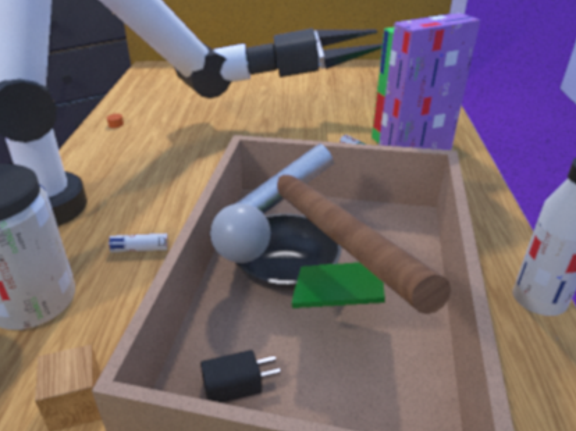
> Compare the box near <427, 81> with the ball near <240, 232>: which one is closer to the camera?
ball
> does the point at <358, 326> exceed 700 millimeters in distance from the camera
Nope
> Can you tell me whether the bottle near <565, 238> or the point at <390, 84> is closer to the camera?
bottle near <565, 238>
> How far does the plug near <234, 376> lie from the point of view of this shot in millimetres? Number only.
391
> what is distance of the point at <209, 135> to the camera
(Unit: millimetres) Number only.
794
